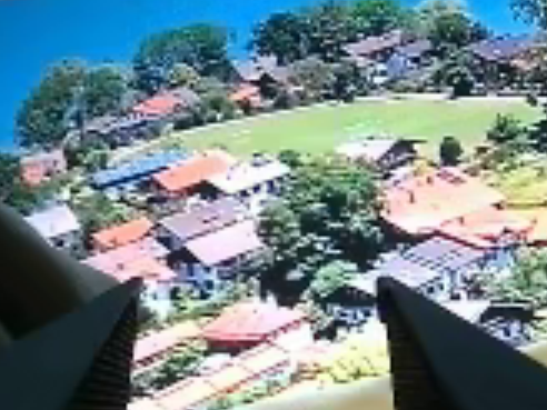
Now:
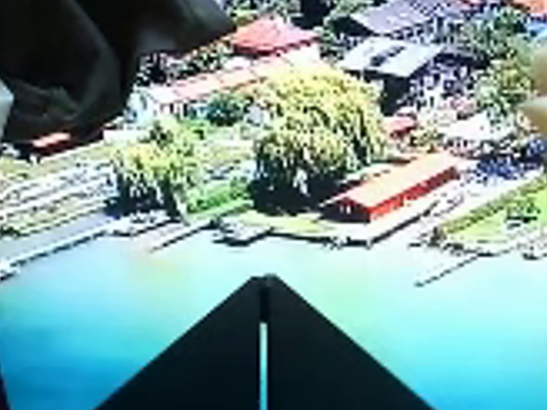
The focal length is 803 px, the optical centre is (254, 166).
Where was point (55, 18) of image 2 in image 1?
out of view
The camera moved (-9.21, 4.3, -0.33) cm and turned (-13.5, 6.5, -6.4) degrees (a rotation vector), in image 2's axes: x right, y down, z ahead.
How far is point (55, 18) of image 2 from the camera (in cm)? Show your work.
In image 1: out of view, so can't triangulate
Depth ≈ 38.7 cm
